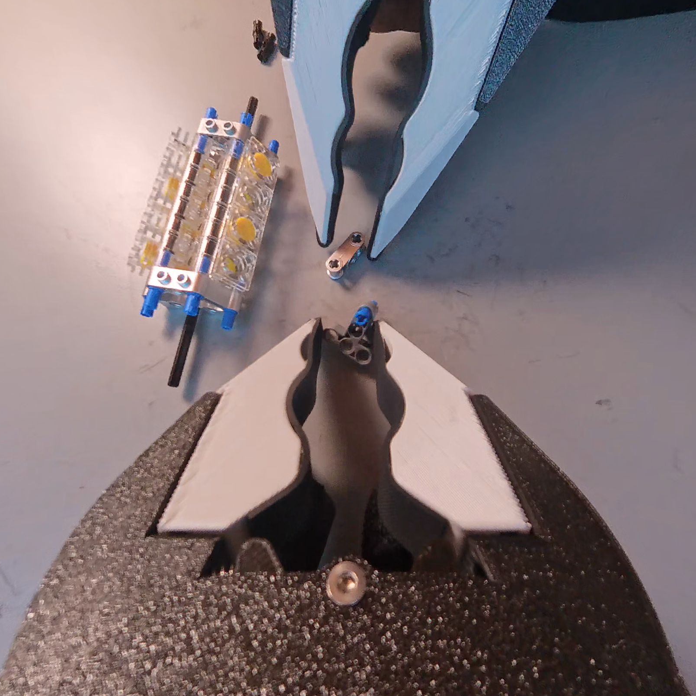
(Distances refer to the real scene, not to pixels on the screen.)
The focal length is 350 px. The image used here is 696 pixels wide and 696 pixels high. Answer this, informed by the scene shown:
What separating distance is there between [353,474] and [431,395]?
6.2cm

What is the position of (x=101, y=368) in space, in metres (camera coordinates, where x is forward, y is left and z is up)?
(0.154, 0.107, -0.009)

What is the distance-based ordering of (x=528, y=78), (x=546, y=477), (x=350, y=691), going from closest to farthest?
(x=350, y=691), (x=546, y=477), (x=528, y=78)

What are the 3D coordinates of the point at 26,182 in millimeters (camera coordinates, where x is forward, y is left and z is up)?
(182, 161, 83)

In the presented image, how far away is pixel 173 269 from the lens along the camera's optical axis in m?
0.138

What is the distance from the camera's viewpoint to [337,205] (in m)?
0.151

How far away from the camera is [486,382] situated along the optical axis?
148mm

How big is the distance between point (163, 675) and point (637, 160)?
25.3 cm

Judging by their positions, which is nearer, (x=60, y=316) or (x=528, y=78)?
(x=60, y=316)

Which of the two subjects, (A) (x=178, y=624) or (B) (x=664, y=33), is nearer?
(A) (x=178, y=624)

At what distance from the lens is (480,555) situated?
0.058 meters

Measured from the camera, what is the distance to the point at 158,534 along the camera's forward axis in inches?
2.43

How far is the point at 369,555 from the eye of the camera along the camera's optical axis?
13.0 centimetres

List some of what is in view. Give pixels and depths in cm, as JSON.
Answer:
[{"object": "small dark grey holed connector", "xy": [355, 346], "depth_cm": 14.5}, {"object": "blue pin", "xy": [364, 310], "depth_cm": 14.8}]

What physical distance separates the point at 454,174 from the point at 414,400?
13.6cm

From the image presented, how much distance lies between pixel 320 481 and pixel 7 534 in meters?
0.124

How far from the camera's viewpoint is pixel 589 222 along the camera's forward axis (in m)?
0.167

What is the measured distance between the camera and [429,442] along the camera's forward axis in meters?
0.080
